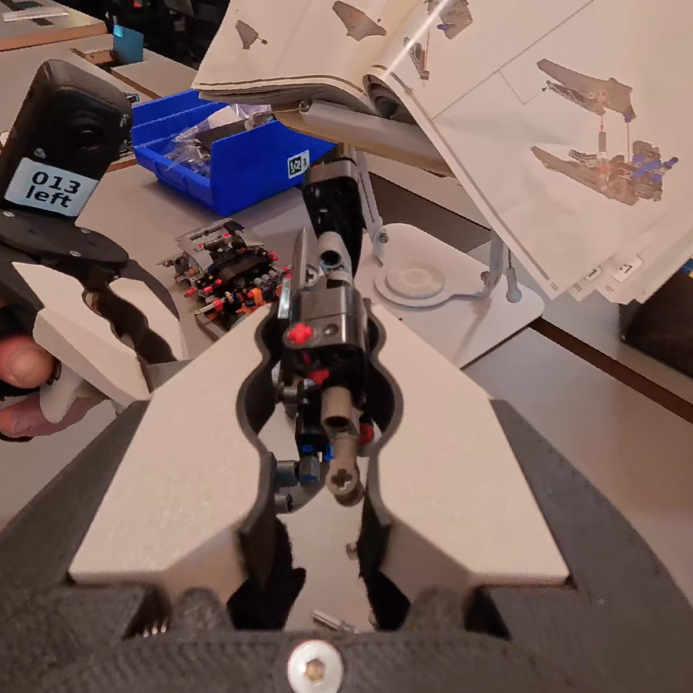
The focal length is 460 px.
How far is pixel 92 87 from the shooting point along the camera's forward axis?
0.726 feet

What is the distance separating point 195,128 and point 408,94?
20.16 inches

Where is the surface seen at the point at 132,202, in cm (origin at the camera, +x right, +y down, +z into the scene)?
(-31.8, -20.9, 65.8)

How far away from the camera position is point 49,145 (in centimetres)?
22.6

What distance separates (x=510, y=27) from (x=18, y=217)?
1.003ft

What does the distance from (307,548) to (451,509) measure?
0.254 m

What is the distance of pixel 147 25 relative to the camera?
375.1cm

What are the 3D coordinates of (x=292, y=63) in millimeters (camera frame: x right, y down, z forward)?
(-48, -231, 379)

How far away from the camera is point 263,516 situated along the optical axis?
2.76 inches

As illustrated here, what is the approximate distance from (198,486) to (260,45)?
17.80 inches

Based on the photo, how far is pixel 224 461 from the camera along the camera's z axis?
0.255ft

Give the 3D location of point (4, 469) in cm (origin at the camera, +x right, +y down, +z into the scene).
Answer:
(-26.5, 9.5, 33.9)

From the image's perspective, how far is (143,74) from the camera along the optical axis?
1.154 m

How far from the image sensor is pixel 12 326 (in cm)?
20.9

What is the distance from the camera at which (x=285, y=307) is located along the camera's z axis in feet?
0.393

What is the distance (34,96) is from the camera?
8.38 inches
